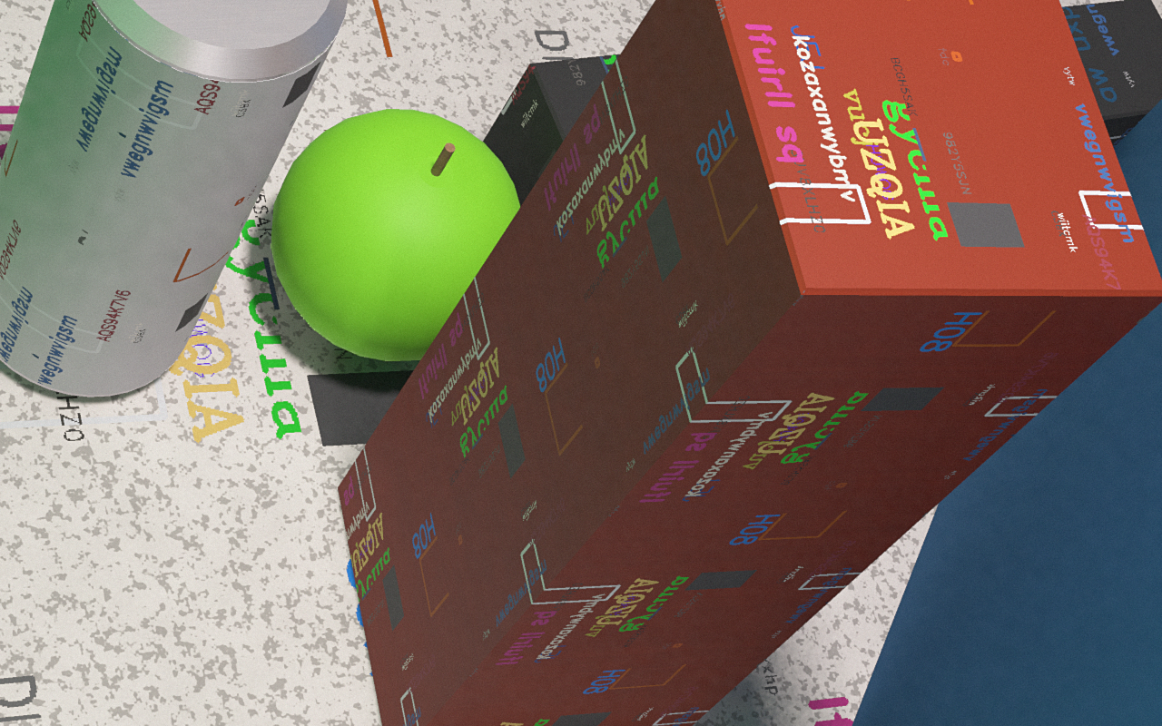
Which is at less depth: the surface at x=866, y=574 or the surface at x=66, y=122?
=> The surface at x=66, y=122.
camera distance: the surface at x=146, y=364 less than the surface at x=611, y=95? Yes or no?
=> No.
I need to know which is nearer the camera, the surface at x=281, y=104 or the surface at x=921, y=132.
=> The surface at x=921, y=132.
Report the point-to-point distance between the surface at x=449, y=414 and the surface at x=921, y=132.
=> 143 millimeters.
